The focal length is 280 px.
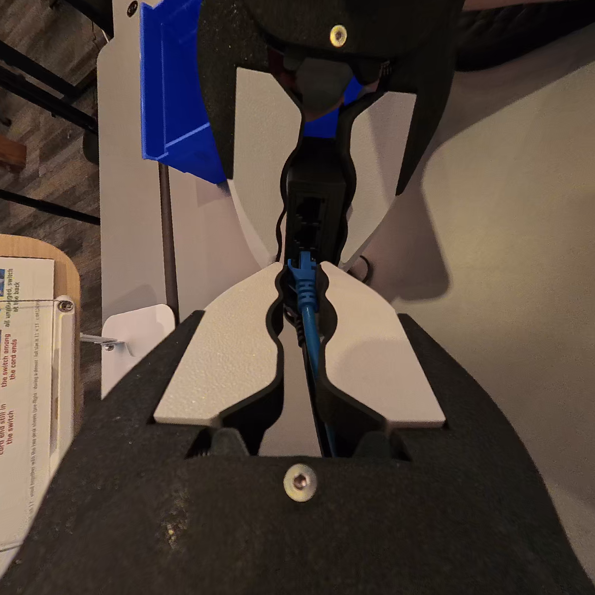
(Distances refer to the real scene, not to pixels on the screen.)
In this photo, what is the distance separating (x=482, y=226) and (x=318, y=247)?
19.7 cm

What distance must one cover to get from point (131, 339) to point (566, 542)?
0.498 m

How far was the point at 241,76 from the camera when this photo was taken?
4.00 inches

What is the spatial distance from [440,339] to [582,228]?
0.139 meters

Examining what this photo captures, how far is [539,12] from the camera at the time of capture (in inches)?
8.69

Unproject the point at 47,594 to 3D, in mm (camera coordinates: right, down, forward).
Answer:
(-33, 39, 41)

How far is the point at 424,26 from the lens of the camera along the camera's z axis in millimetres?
94

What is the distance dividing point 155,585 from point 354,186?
13.2 centimetres

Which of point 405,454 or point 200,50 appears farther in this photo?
point 200,50

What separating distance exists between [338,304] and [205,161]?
314 mm

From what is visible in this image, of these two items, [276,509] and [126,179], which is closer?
[276,509]

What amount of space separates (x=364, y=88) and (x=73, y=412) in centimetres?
39.2

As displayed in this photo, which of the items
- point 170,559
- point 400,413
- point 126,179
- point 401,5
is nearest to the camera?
point 170,559

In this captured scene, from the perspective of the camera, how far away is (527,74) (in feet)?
0.782

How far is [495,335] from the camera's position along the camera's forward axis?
241 millimetres

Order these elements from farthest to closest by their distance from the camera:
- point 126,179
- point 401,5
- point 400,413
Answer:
1. point 126,179
2. point 401,5
3. point 400,413

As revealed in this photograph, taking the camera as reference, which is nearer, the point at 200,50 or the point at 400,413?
the point at 400,413

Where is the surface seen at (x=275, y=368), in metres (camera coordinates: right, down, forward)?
(-0.006, 0.018, 0.076)

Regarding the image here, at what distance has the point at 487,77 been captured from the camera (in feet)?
0.830

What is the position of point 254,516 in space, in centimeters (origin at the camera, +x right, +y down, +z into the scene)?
(-0.7, 3.5, 4.7)

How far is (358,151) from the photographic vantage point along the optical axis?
0.118 metres

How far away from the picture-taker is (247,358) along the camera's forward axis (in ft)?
0.259

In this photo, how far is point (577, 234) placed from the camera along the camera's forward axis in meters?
0.219
